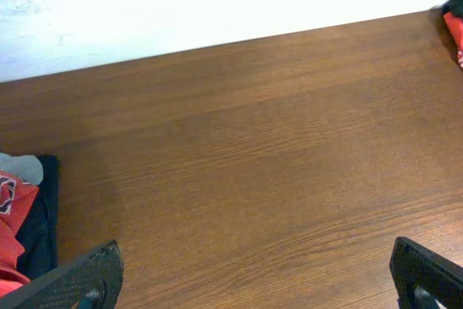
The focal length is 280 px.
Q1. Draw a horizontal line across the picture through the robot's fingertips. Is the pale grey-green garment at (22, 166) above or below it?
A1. above

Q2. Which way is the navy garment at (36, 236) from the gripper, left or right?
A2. left

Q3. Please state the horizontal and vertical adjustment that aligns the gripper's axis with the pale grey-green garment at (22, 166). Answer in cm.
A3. 30.0cm to the left / 9.5cm down

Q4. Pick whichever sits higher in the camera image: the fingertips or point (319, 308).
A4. the fingertips

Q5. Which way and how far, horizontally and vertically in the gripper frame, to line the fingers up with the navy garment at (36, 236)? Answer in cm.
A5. 27.4cm to the left / 16.7cm down

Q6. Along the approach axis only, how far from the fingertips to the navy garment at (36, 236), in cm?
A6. about 18.9cm

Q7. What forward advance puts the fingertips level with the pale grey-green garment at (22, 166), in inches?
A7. about 9.3in

